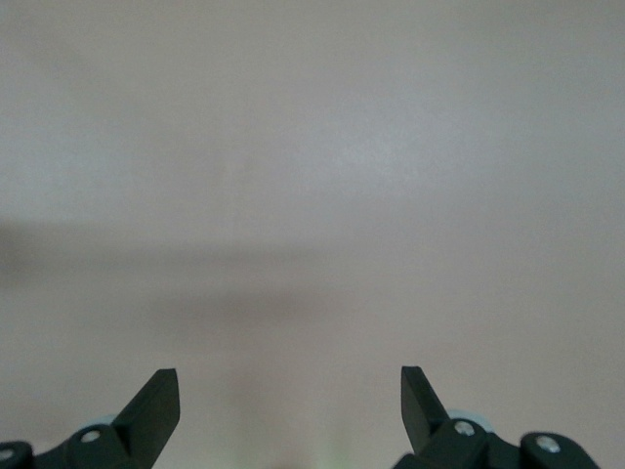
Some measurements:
I want to know how far the point at <576, 247> is from the camera. 64.5 centimetres or so.
What's the depth of the point at <306, 130> in this frame? It's roughly 63.4 centimetres from the lens.
how much behind the point at <113, 441> is the point at <412, 67> It's 51.2 centimetres farther away.
